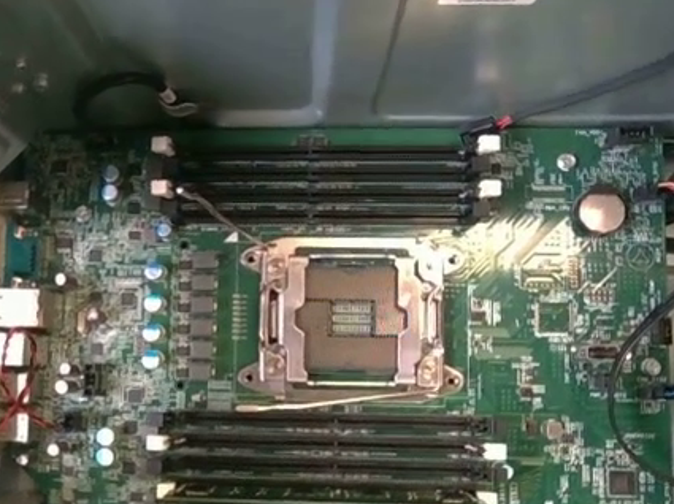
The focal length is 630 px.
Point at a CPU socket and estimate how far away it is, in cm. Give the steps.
Position in the image: (348, 305)
Endpoints: (259, 317), (441, 317)
Size in pixels = 441 - 259 = 182 px
Real size ≈ 8.3 cm
Depth = focal length × real size / size in pixels = 630 × 8.3 / 182 = 28.7 cm
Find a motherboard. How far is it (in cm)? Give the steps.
Position in the image: (324, 336)
Endpoints: (38, 406), (605, 406)
Size in pixels = 605 - 38 = 567 px
Real size ≈ 26.1 cm
Depth = focal length × real size / size in pixels = 630 × 26.1 / 567 = 29.0 cm
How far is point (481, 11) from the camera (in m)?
0.20
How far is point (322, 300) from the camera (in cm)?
29.0
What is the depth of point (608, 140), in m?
0.29
